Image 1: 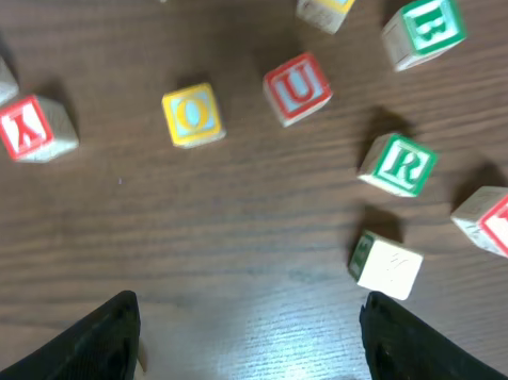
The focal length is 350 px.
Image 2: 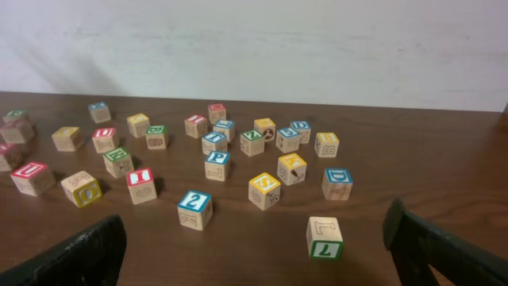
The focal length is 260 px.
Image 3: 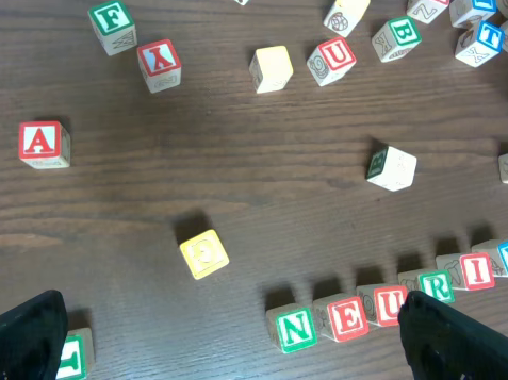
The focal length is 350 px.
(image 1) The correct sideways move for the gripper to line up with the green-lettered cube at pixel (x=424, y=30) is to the right.
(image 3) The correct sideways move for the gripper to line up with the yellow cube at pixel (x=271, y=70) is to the right.
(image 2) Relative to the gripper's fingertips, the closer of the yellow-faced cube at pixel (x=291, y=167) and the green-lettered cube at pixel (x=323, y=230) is the green-lettered cube.
